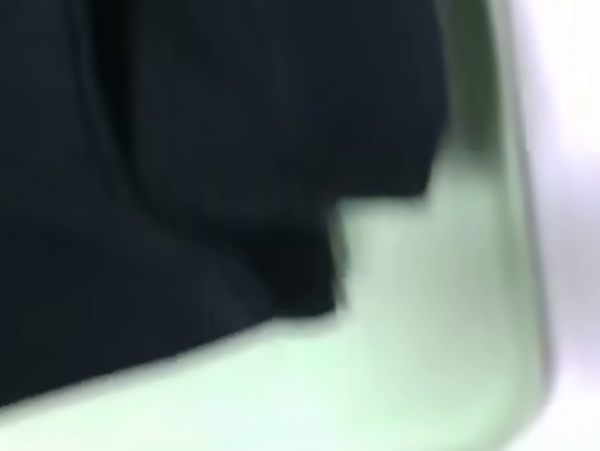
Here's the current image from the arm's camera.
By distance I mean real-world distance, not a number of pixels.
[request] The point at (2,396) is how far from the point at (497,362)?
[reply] 13.5 cm.
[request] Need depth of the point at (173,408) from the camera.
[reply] 34.2 cm.
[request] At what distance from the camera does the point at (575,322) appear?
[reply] 33.4 cm.
